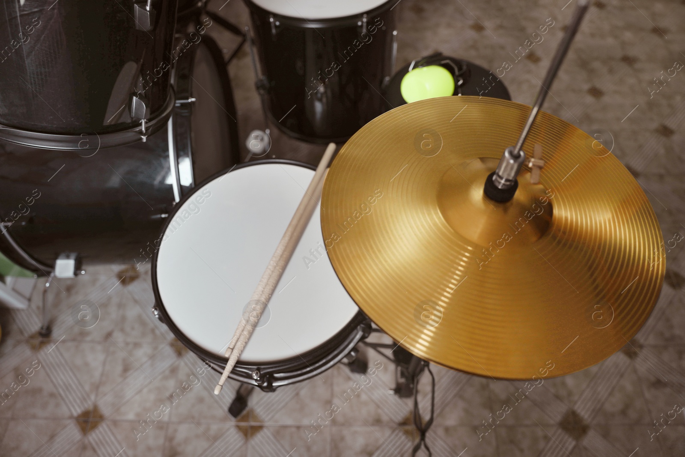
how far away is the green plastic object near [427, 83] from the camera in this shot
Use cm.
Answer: Maybe 86.5 cm.
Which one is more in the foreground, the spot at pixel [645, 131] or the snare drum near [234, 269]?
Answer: the snare drum near [234, 269]
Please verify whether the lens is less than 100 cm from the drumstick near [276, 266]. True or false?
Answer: true
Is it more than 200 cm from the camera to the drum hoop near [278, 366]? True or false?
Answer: false
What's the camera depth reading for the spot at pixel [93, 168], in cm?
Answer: 81.8 cm, roughly.
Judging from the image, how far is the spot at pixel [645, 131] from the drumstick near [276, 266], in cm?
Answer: Just about 107.0 cm.
